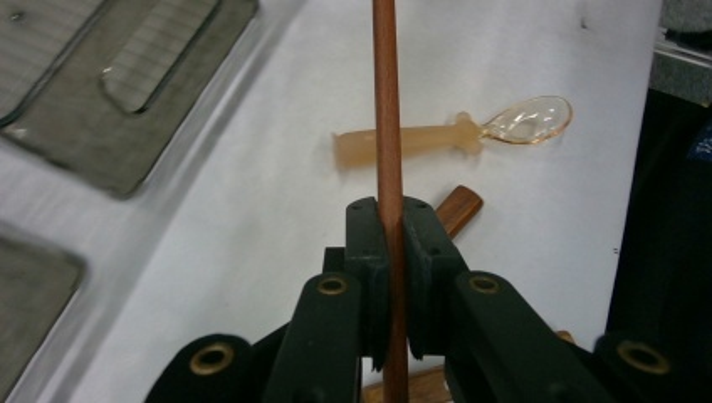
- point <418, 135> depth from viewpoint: 19 centimeters
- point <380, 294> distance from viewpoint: 8 centimeters
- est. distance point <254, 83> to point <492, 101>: 14 centimeters
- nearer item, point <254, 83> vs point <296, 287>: Point <296, 287>
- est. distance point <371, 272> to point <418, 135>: 13 centimeters
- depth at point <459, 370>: 7 centimeters
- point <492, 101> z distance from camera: 21 centimeters
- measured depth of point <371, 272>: 8 centimeters
